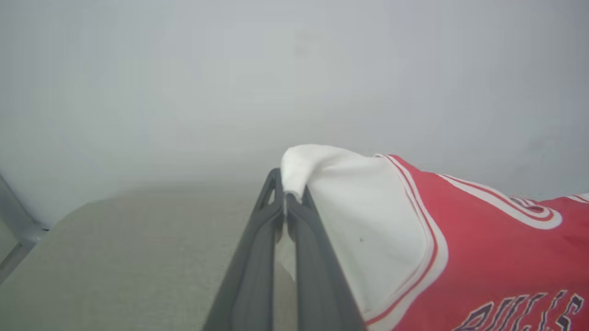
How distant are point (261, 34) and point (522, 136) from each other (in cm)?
68.6

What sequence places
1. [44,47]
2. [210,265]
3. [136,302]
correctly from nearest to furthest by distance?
[136,302] → [210,265] → [44,47]

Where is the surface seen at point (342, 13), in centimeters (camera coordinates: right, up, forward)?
(8.9, 25.6, 39.9)

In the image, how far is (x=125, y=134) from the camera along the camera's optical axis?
50.9 cm

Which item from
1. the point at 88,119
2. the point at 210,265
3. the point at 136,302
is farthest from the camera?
the point at 88,119

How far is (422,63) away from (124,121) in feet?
2.110

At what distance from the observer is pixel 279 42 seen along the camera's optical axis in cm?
41.9

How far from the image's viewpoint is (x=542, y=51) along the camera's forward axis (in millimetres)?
445

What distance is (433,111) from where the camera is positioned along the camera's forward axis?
50.7 centimetres

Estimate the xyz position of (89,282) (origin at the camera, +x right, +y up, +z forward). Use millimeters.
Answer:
(-256, -158, 273)

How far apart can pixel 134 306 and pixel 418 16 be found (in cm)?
62.0

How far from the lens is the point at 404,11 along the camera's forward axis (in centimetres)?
40.0

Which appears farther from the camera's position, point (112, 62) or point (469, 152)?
point (469, 152)

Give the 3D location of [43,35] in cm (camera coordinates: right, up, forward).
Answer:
(-46.6, 22.7, 39.2)

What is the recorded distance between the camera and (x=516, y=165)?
604 millimetres

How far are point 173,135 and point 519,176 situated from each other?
93.9cm

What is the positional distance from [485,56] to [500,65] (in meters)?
0.049

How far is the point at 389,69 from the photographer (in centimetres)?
45.4

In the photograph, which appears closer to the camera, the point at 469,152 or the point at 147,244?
the point at 147,244

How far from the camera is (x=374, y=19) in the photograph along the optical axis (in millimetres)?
405

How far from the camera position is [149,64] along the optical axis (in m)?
0.432

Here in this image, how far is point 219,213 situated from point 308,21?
0.378m

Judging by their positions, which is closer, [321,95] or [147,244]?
[147,244]
